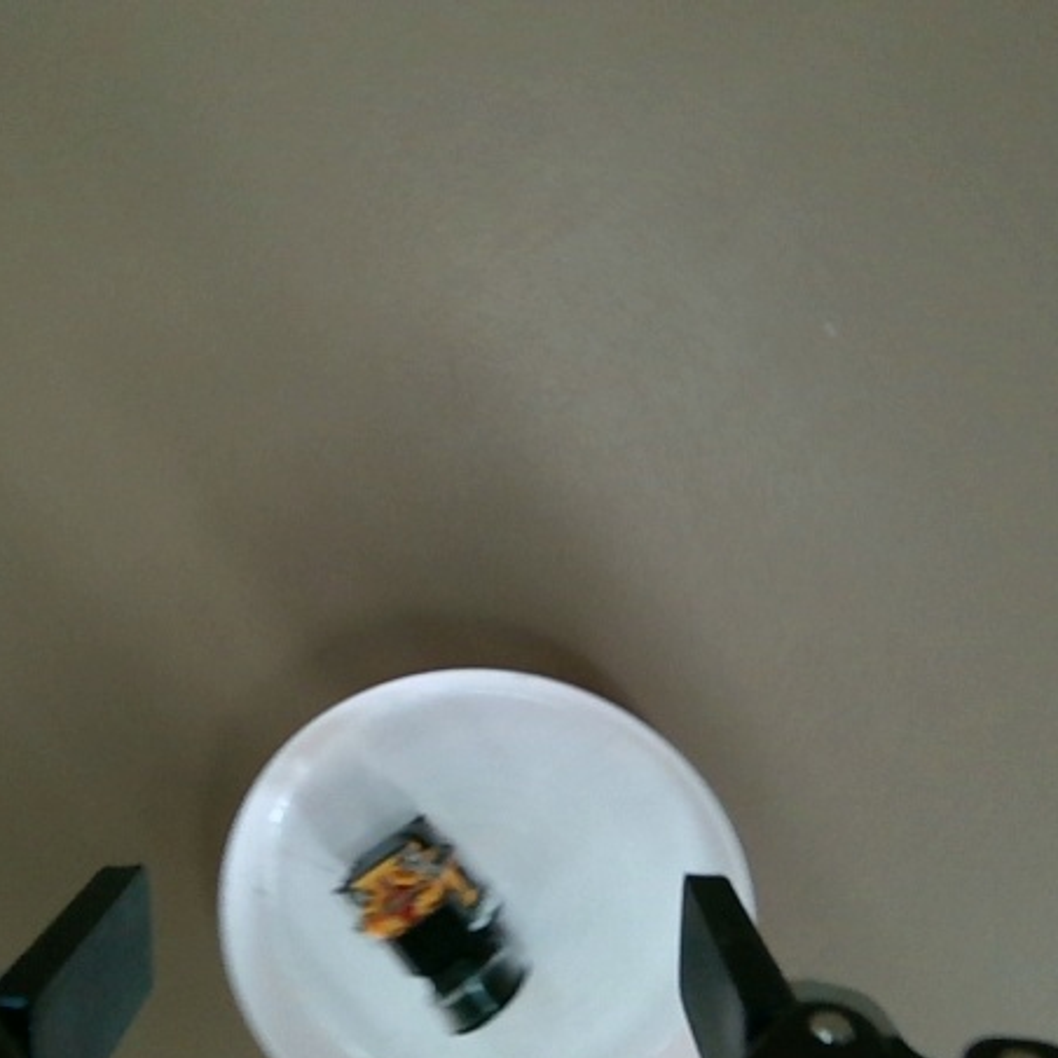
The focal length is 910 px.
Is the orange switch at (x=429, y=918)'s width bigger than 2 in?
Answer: no
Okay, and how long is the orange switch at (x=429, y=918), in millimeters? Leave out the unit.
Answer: 66
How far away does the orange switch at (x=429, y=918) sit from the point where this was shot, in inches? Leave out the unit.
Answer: 11.7
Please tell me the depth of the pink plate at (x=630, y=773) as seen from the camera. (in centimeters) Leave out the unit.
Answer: 31.1
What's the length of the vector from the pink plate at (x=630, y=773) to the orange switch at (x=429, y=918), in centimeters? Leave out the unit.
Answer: 8.3
